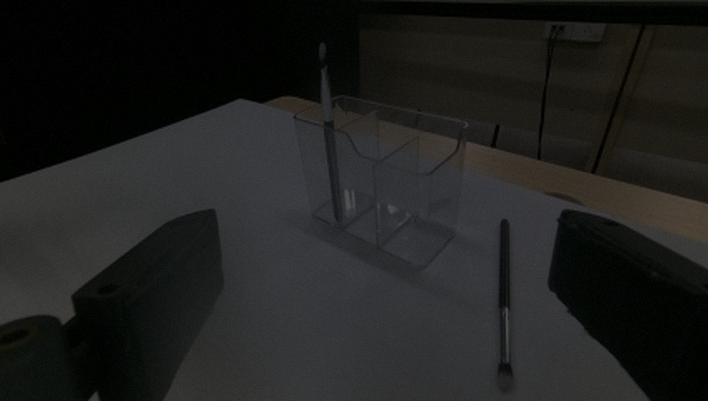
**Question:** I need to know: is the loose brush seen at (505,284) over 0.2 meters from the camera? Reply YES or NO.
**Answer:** YES.

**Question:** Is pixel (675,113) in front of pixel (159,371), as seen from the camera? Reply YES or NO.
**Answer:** NO.

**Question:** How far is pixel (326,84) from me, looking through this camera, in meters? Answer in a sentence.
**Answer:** Pixel (326,84) has a depth from the camera of 0.255 meters.

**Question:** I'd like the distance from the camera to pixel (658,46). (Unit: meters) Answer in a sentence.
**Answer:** The distance from the camera to pixel (658,46) comes out to 1.052 meters.

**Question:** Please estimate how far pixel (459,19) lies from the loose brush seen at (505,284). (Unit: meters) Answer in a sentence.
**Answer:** Measured in 3D, the distance from pixel (459,19) to the loose brush seen at (505,284) is 1.350 meters.

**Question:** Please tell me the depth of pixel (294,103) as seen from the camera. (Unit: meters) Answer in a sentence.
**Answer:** In this image, the depth of pixel (294,103) is roughly 0.692 meters.

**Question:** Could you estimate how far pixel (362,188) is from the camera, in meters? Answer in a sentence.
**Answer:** From where the picture was taken, pixel (362,188) is about 0.275 meters away.

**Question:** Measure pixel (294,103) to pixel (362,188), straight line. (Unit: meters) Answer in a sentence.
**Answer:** In the real scene, pixel (294,103) and pixel (362,188) are separated by 0.468 meters, point to point.

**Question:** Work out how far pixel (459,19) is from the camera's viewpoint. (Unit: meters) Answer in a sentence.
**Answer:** In this image, the depth of pixel (459,19) is roughly 1.350 meters.

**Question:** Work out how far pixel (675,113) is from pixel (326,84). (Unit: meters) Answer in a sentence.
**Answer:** As the crow flies, pixel (675,113) to pixel (326,84) is 1.321 meters.

